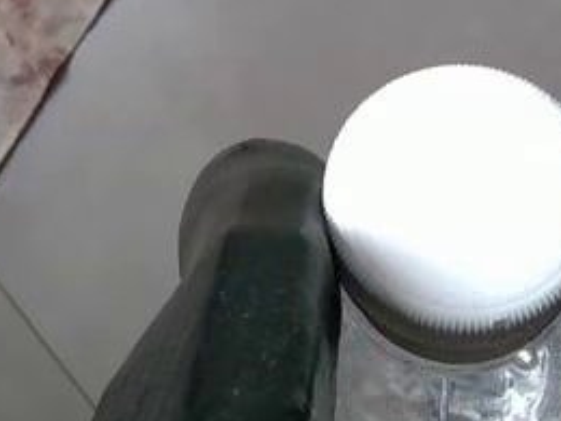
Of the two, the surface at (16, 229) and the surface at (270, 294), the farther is the surface at (16, 229).
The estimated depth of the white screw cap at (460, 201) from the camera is 7.9 cm.
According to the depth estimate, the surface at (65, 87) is 69.8 cm from the camera.
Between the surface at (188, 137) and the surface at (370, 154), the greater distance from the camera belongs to the surface at (188, 137).
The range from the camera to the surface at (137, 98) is 68.7 cm.
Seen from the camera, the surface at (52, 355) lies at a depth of 74.9 cm.
